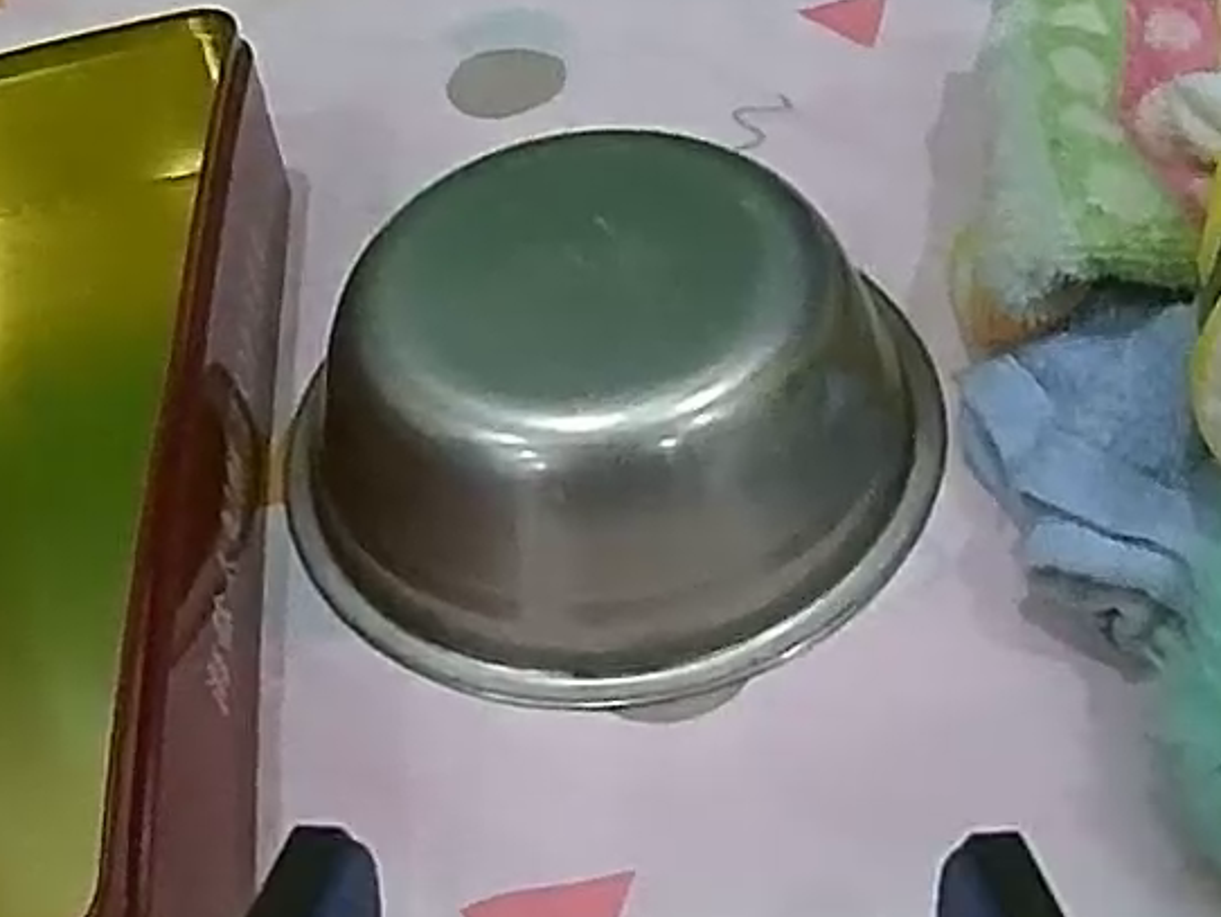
Question: Keeping the light blue cloth seen at <1098, 485> where it is, which way must the steel bowl seen at <625, 408> be moved to reach it, right or left?
Answer: right

Question: Does the steel bowl seen at <625, 408> stay within the width that fits between gripper fingers opened to 7 cm? Yes or no?
Answer: no

